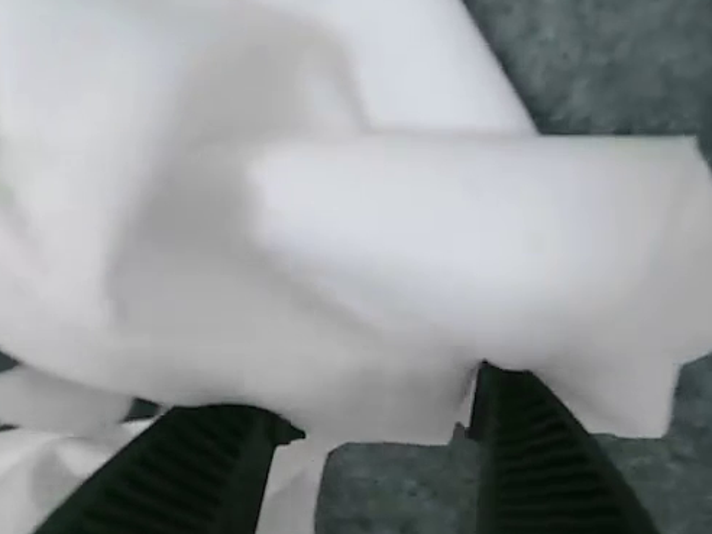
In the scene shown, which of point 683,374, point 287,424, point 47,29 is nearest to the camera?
point 47,29

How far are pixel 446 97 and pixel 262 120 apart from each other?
3.1cm

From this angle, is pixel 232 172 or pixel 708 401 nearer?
pixel 232 172

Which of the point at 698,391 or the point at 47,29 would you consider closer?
the point at 47,29

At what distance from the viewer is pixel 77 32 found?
0.330 ft

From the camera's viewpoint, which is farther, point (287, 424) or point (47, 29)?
point (287, 424)

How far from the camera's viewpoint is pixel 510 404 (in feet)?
0.364

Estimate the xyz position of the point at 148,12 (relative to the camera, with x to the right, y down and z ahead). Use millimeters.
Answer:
(-32, -39, 100)

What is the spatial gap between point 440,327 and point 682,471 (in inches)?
2.99

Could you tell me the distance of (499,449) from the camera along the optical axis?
100 millimetres

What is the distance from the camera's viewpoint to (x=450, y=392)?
0.132m

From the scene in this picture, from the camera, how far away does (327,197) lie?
0.111 meters

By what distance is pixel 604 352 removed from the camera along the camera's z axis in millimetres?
125

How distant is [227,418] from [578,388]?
6.9 centimetres

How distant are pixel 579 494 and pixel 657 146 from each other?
62mm

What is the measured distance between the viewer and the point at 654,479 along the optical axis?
154mm

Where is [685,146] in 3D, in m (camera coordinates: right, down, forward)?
(0.059, -0.021, 0.116)

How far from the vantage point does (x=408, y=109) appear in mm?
108

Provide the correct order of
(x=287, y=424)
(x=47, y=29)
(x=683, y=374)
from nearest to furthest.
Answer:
(x=47, y=29) → (x=287, y=424) → (x=683, y=374)

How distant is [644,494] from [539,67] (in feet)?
0.344

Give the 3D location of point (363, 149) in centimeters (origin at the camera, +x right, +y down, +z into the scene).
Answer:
(0.1, -2.0, 11.0)

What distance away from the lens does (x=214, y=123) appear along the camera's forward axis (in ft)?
0.350

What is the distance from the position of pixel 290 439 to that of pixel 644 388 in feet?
0.234
